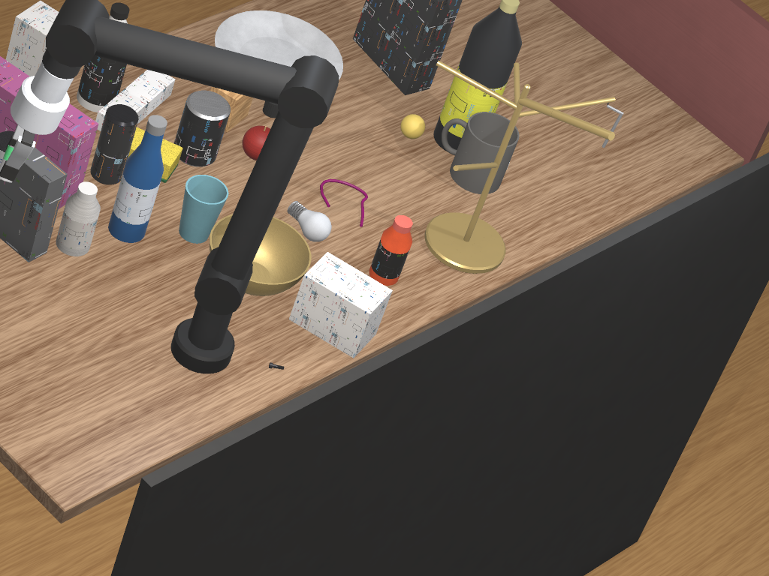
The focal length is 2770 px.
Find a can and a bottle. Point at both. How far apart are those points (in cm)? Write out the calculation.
Can: at (202, 127), depth ≈ 450.8 cm
Bottle: at (79, 221), depth ≈ 428.4 cm
Difference across the image ≈ 23.7 cm
Depth difference = 450.8 − 428.4 = 22.4 cm
Straight-line distance = √(difference across the image² + depth difference²) = √(23.7² + 22.4²) = 32.6 cm
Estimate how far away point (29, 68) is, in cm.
446.1
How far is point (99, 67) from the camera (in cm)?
453.9
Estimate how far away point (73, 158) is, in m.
4.334
